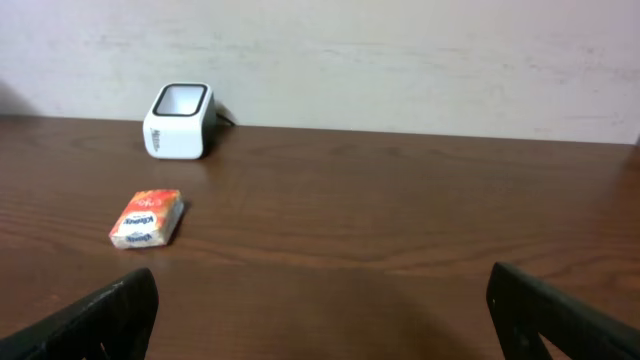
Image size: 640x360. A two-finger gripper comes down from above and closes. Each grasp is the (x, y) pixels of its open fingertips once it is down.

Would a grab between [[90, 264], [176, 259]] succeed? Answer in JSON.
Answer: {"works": false, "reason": "misses"}

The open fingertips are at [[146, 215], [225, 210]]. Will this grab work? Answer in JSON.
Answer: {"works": false, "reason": "finger_hits_object"}

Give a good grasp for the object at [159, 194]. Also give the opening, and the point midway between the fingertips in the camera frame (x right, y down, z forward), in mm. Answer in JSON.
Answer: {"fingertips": [[100, 243], [176, 250]], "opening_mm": 81, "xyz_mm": [-180, 69, 324]}

